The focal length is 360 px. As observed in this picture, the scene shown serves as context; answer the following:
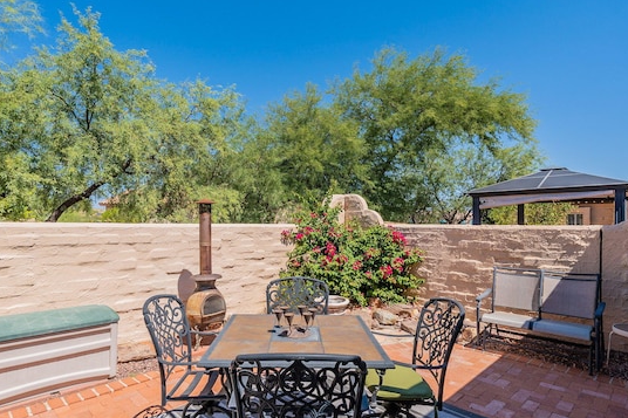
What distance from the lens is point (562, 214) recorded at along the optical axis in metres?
11.1

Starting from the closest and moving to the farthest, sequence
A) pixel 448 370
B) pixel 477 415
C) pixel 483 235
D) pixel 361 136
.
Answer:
1. pixel 477 415
2. pixel 448 370
3. pixel 483 235
4. pixel 361 136

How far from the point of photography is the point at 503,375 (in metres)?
3.74

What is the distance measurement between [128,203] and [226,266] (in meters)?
6.14

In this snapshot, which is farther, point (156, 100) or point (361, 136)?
point (361, 136)

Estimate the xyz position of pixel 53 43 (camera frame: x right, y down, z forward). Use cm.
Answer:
(-687, -435, 917)

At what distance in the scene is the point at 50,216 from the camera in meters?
9.11

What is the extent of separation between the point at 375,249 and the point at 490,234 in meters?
1.69

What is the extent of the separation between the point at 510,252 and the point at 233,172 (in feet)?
27.3

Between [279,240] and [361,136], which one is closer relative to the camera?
[279,240]

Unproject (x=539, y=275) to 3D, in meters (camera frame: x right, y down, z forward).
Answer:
(2.77, 0.83, 4.51)

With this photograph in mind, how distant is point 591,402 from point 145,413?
378 cm

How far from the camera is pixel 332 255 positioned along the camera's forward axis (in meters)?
5.82

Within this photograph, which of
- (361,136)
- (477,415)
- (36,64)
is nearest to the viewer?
(477,415)

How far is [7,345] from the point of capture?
8.85 feet

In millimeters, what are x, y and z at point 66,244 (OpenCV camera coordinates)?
(-2665, 378, 3682)

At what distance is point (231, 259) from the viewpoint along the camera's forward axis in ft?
17.2

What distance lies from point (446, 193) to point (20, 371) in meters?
16.1

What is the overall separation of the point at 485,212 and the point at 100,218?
1373 cm

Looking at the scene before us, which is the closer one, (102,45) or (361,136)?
(102,45)

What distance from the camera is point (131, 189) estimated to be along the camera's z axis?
383 inches

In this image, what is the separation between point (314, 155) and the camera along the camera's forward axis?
11.6 metres

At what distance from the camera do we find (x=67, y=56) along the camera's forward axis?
893 centimetres
